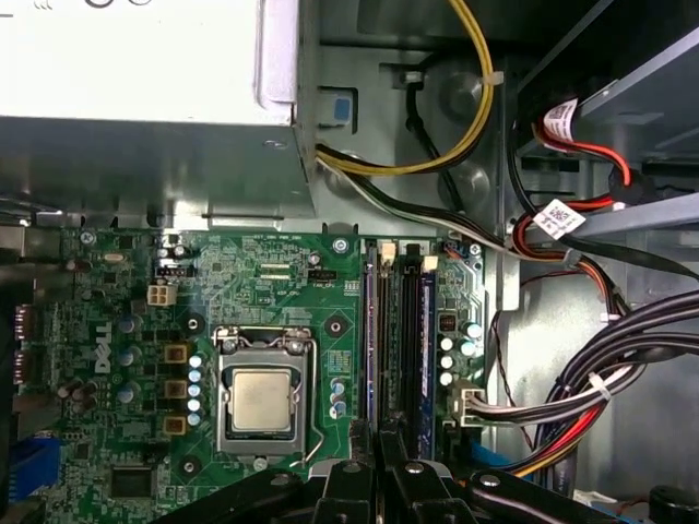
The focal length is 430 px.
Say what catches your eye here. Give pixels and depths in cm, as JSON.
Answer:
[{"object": "processor socket", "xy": [263, 399], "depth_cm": 22.2}]

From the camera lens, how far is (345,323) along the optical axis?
230mm

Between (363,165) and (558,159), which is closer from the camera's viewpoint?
(363,165)

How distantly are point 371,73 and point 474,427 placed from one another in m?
0.20

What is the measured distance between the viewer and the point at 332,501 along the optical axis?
0.09 m

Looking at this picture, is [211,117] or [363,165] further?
[363,165]

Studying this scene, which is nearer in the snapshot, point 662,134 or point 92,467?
point 662,134

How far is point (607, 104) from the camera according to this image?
0.542ft

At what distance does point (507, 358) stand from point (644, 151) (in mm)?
131

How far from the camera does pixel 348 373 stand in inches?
9.04

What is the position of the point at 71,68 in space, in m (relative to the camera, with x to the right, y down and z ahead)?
(-0.057, -0.041, 0.088)

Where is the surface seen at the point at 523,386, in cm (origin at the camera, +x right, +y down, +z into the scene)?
(10.1, 6.9, 24.9)

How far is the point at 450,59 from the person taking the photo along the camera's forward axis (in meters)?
0.25

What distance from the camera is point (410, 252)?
0.712 feet

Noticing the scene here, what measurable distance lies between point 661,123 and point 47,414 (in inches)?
12.66

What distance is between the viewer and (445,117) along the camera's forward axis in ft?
0.81

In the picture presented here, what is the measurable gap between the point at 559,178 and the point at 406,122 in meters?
0.09

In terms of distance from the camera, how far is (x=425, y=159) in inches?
9.64
